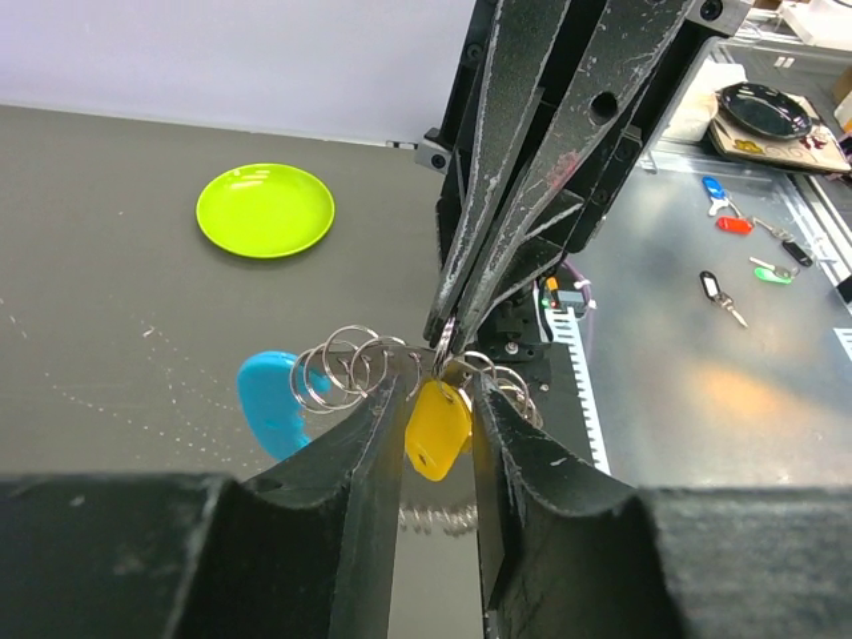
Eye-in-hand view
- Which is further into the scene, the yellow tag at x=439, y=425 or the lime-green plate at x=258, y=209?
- the lime-green plate
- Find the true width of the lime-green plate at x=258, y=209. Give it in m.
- 0.150 m
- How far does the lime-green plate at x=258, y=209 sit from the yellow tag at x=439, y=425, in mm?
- 504 mm
